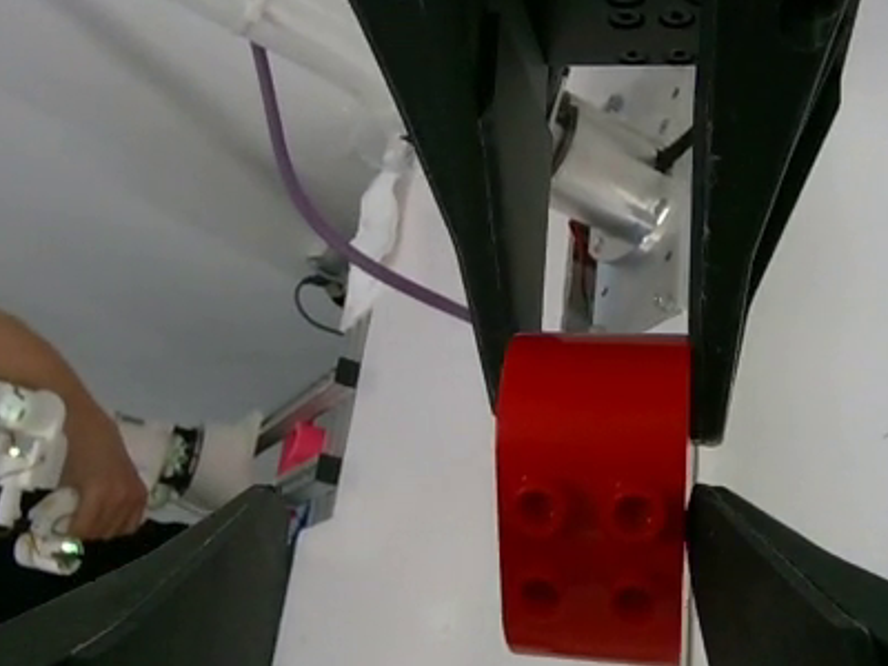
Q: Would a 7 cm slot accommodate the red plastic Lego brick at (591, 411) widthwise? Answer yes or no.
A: yes
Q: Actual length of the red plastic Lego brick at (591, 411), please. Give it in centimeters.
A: 5.7
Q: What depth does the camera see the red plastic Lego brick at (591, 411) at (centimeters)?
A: 14.3
